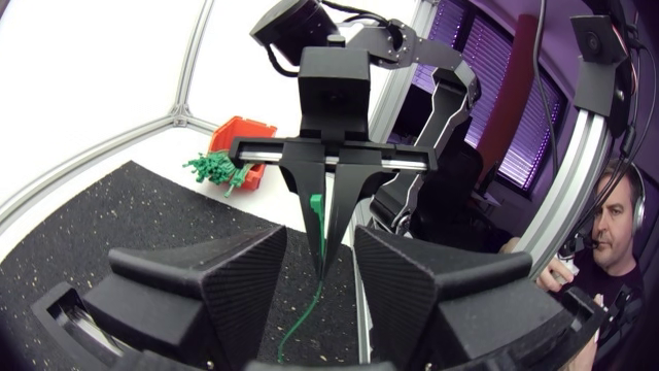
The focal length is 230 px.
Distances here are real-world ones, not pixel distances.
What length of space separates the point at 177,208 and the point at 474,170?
5.125 ft

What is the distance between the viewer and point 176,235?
1.119 feet

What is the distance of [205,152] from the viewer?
673mm

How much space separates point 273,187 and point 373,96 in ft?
1.451

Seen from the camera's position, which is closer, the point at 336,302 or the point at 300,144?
the point at 300,144

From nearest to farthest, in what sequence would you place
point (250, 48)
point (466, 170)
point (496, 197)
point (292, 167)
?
point (292, 167)
point (250, 48)
point (466, 170)
point (496, 197)

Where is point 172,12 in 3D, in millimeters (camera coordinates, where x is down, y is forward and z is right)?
(-490, 506, -466)

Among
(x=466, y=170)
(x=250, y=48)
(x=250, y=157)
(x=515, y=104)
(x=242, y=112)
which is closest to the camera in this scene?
(x=250, y=157)

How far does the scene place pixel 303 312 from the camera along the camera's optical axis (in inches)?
12.04

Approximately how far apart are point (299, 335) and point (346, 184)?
25.0 cm

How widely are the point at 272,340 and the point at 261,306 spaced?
261 millimetres

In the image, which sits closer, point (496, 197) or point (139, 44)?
point (139, 44)

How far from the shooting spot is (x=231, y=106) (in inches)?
31.14

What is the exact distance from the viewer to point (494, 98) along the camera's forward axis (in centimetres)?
217.7

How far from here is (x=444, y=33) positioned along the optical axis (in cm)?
210.1

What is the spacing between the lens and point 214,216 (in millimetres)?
427

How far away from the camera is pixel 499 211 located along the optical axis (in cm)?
243.7

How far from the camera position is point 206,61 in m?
0.726

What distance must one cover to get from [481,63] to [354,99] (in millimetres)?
2903

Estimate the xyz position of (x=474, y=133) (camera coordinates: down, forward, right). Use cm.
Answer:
(-41.9, 237.3, 187.4)

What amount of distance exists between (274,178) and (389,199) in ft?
1.236

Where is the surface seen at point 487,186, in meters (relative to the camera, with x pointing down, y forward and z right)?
(0.149, 1.563, 1.381)

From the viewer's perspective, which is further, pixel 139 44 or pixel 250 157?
pixel 139 44
